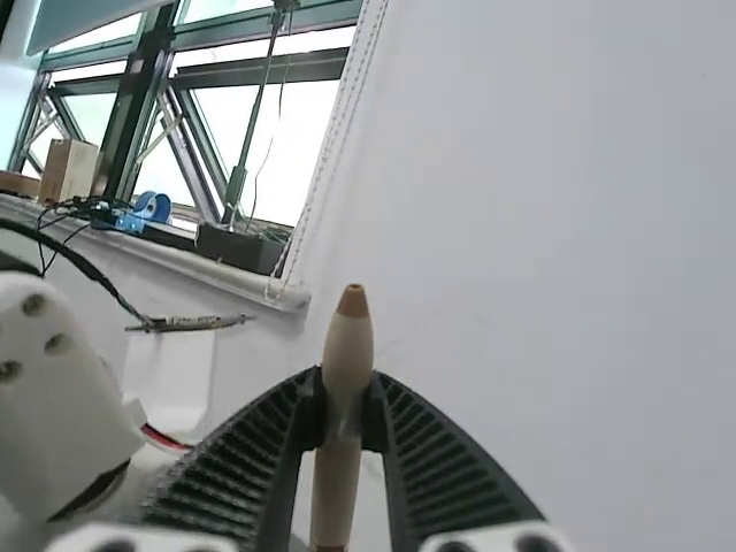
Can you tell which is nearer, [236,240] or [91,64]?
[236,240]

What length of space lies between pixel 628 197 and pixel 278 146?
2.429 feet

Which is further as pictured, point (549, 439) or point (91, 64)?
point (91, 64)

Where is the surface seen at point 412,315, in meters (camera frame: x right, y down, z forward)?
(0.036, 0.042, 0.563)

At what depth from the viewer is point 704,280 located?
0.403 m

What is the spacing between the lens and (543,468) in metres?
0.450

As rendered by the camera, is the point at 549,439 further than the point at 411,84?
No

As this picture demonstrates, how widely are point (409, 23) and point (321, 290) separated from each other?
34.0cm

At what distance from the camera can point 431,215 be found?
1.868 feet

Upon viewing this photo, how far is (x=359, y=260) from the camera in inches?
24.47

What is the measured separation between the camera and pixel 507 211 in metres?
0.514

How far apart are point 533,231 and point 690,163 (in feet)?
0.451

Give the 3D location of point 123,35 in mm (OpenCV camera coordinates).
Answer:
(-774, -733, 1577)

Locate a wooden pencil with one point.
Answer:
(346, 346)

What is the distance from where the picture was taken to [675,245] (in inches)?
16.46

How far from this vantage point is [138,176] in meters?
1.376

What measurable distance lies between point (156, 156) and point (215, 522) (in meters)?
1.423

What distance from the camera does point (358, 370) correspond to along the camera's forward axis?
0.122m
